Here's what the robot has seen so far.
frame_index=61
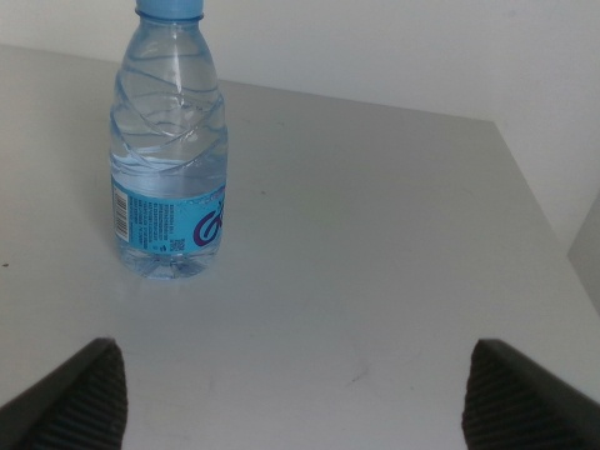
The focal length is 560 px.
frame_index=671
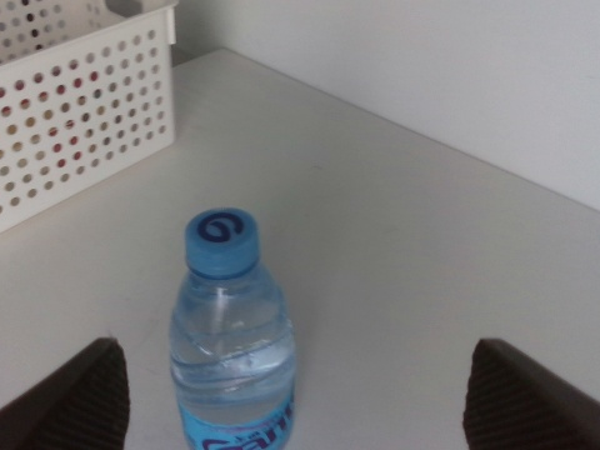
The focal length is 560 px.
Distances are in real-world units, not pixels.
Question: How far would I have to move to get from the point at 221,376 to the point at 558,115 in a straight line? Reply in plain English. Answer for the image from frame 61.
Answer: Roughly 53.1 centimetres in a straight line.

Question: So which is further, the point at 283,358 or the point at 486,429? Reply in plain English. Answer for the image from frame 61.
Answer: The point at 283,358 is the farther one.

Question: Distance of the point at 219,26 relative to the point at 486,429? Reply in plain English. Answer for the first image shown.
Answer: 55.7 centimetres or so.

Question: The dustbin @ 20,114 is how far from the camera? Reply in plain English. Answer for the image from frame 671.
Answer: The camera is 43.4 centimetres from the dustbin @ 20,114.

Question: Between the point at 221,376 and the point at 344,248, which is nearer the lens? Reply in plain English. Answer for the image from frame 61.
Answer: Pretty sure it's the point at 221,376.

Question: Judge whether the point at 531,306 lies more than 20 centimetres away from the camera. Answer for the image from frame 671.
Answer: Yes.

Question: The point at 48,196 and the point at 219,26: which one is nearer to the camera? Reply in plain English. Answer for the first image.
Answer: The point at 48,196 sits closer.

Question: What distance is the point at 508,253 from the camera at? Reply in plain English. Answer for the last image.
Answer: Looks like 47.6 centimetres.

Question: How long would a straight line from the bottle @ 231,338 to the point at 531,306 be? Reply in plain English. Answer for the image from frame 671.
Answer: Just about 27.3 centimetres.

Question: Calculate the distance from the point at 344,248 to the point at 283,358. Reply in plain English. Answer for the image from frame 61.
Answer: I'd say 12.2 centimetres.

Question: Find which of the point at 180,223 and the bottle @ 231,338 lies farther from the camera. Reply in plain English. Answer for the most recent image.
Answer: the point at 180,223

